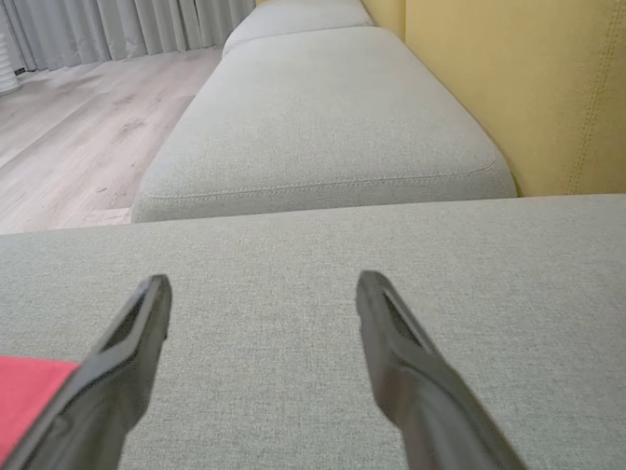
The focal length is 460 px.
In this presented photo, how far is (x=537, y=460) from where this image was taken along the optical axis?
241 mm

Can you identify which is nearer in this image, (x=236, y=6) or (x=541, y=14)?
(x=541, y=14)

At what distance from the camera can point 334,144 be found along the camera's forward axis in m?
0.69

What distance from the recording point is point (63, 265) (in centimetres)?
42.3

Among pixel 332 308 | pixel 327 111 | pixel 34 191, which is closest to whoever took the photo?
pixel 332 308

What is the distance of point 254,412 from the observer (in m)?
0.27

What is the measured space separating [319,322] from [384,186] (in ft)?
1.11

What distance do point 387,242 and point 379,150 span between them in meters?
0.28

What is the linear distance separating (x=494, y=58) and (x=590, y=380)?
0.62 metres

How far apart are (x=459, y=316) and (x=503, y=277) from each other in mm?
61

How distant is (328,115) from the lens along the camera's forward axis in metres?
0.76

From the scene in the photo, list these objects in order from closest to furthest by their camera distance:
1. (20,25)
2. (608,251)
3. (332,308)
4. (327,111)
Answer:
(332,308)
(608,251)
(327,111)
(20,25)

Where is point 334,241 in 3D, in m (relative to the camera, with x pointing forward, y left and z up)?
(0.423, -0.019, -0.007)

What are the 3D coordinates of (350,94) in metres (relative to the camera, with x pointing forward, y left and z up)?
(0.850, -0.066, 0.253)

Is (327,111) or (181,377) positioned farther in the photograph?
(327,111)

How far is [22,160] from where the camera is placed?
5.818ft

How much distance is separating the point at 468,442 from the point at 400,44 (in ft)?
4.26

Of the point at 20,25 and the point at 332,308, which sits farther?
the point at 20,25

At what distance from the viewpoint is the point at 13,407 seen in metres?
0.24

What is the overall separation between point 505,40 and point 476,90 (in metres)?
0.14

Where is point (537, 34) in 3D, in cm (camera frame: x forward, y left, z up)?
(62.1, -28.4, 25.3)

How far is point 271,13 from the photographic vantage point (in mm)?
2079

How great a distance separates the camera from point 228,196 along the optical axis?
633mm
